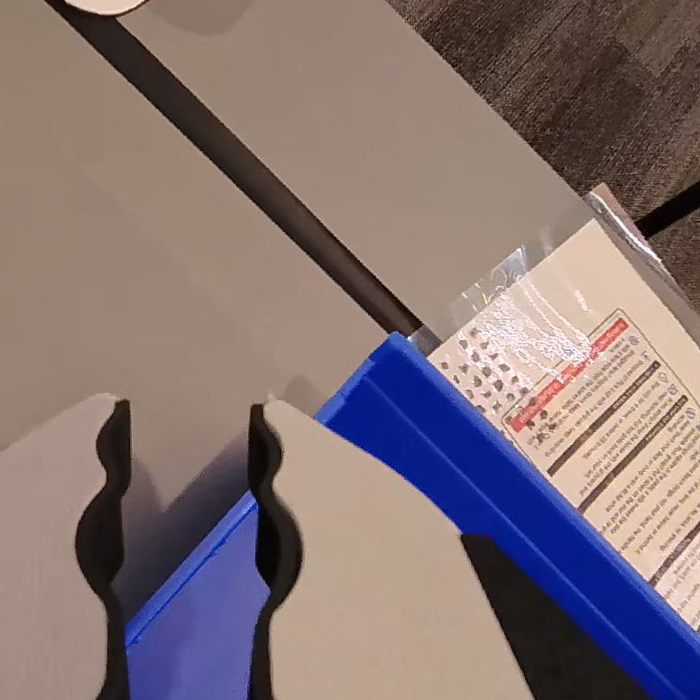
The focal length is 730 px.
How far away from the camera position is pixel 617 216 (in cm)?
52.5

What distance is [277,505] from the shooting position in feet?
0.317

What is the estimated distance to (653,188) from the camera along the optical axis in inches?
71.61

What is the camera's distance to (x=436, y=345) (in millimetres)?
421

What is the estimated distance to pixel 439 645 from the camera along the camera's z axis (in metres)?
0.078

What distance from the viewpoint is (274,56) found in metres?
0.443

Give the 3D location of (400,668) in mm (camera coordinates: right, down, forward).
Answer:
(5, 34, 74)

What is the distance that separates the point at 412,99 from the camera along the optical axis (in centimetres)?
48.1

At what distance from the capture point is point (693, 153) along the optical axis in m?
1.928

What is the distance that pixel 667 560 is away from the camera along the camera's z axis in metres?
0.442
